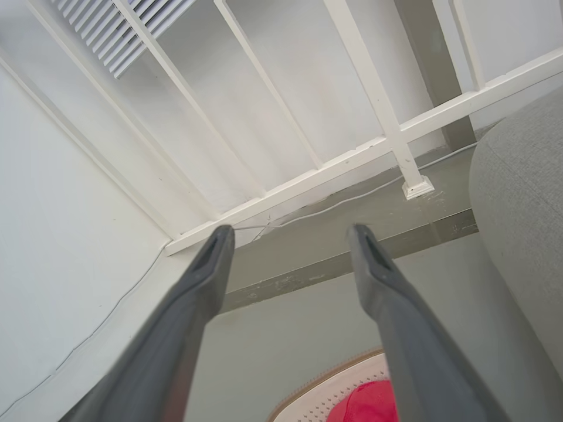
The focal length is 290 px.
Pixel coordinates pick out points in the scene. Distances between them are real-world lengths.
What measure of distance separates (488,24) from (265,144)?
702 millimetres

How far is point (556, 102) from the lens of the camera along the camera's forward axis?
0.319 meters

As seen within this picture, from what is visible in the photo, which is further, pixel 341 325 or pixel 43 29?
pixel 43 29

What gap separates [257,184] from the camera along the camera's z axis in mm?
838

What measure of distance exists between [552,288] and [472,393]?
0.927 ft

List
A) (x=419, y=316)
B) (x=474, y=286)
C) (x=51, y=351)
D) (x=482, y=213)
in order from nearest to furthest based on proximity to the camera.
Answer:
(x=419, y=316) → (x=482, y=213) → (x=474, y=286) → (x=51, y=351)

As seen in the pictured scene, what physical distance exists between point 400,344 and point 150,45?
798 mm

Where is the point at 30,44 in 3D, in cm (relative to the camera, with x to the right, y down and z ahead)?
(-71.3, -47.4, 77.4)

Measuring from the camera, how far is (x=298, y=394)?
17.20 inches

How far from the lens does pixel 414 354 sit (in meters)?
0.062

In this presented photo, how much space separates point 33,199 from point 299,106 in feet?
2.828

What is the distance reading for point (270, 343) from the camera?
29.61 inches

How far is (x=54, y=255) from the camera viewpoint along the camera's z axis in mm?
875

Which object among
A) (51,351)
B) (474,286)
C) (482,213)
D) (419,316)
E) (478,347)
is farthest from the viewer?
(51,351)

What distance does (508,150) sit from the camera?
1.096 ft

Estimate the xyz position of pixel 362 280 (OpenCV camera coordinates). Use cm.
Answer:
(2.4, 2.1, 8.7)

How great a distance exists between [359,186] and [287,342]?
539mm

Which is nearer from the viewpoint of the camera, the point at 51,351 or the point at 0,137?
the point at 0,137

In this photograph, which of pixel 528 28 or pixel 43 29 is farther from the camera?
pixel 43 29

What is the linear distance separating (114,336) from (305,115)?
3.336 ft

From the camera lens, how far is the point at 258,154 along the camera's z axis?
1.051 metres

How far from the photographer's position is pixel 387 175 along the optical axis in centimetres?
91.7

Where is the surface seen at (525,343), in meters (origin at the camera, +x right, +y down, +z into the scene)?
(0.385, 0.209, 0.440)
